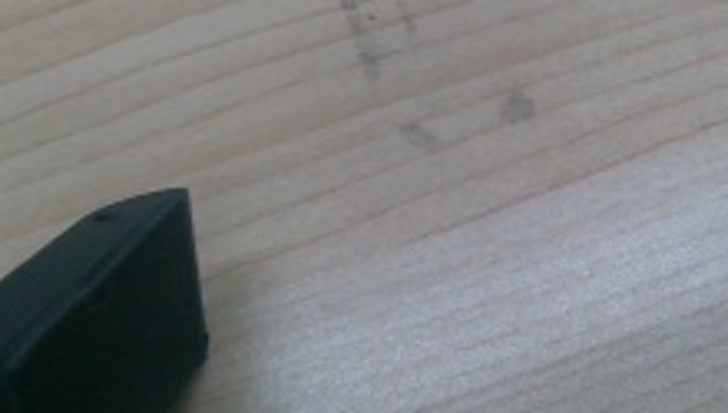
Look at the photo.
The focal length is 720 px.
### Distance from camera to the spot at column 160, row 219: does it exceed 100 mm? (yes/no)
No.

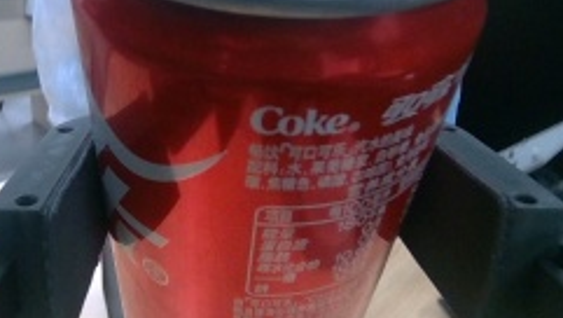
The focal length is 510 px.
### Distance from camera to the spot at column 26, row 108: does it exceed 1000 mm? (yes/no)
Yes.

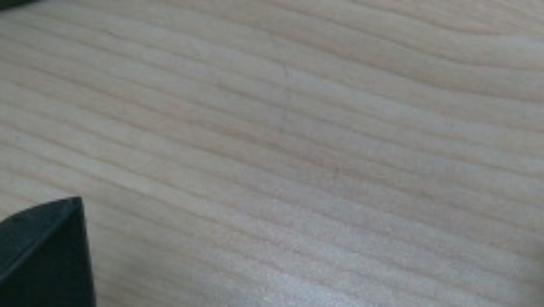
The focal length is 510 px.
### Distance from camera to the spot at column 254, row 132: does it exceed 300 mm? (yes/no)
No.

